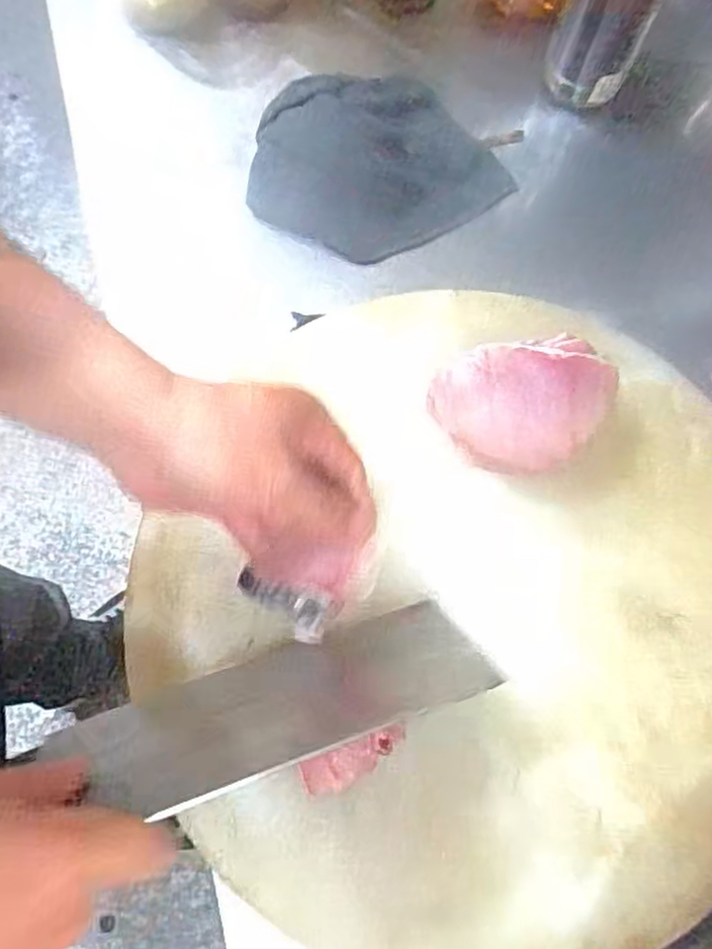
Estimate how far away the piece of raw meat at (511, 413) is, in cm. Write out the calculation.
Endpoints: (427, 401), (613, 401)
Physical size ≈ 11.3 cm
Apparent size = 613 - 427 = 186 px
Focal length ≈ 700 px
Depth = focal length × physical size / apparent size = 700 × 11.3 / 186 = 42.5 cm
